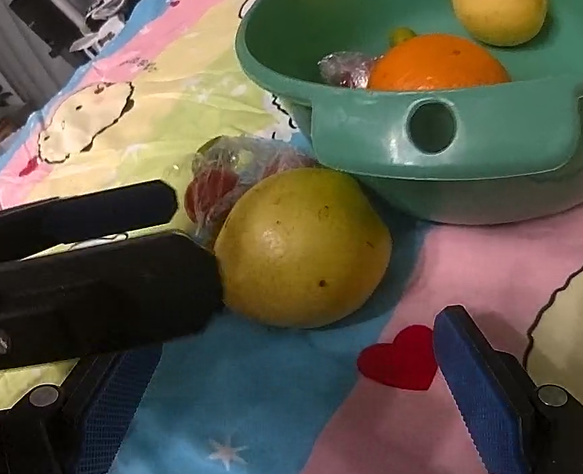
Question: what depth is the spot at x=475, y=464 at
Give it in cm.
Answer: 10.2 centimeters.

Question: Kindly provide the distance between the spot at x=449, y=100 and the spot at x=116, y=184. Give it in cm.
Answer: 25.9 centimeters.

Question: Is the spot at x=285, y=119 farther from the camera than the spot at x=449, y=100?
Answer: Yes.

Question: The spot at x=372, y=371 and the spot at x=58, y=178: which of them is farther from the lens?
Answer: The spot at x=58, y=178.

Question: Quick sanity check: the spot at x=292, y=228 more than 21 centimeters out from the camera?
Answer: No.

